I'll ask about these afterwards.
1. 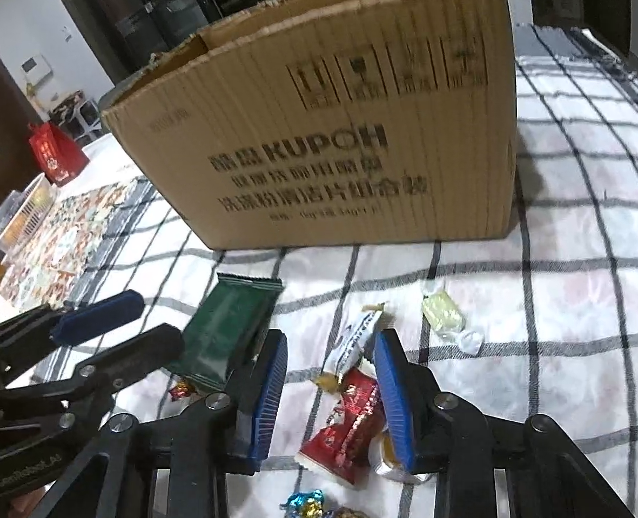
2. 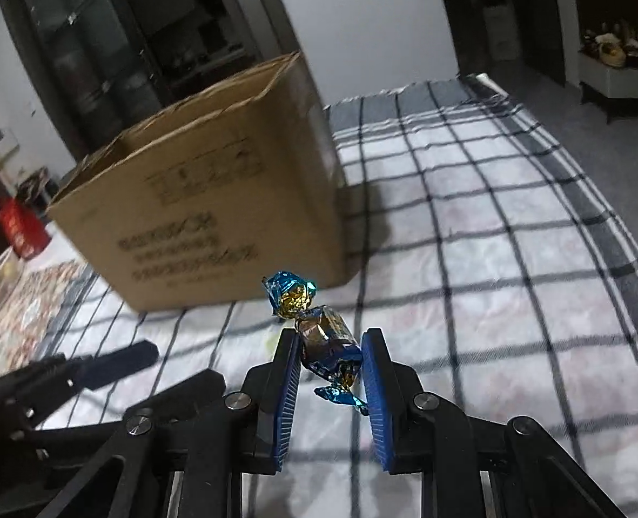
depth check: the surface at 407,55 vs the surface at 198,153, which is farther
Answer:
the surface at 407,55
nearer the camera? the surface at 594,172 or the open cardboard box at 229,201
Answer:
the open cardboard box at 229,201
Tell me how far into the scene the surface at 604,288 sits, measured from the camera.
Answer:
0.160 m
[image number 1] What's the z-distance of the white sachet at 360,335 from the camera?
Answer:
0.174 m
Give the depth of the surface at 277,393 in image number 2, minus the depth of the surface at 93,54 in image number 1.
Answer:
-1.261 m
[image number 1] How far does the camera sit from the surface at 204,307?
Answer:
0.214 m
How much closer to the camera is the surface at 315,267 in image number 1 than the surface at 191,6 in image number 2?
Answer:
2.380 m
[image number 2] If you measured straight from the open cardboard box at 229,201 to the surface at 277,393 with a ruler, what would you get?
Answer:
0.141 m
